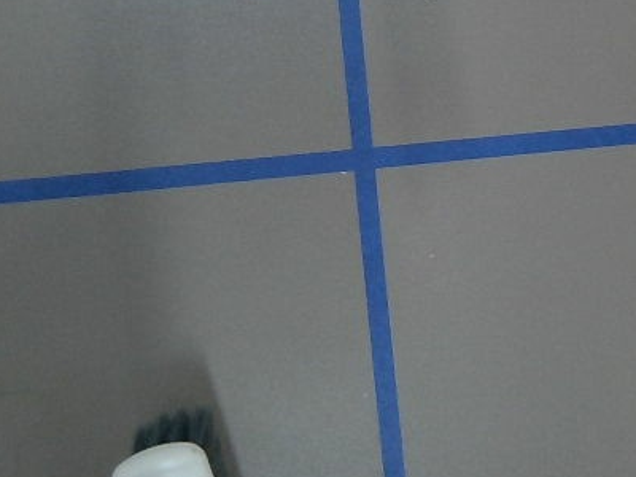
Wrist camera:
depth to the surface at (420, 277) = 34.0 cm
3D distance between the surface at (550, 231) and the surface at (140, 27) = 21.0 cm
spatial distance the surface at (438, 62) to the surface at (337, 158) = 6.5 cm
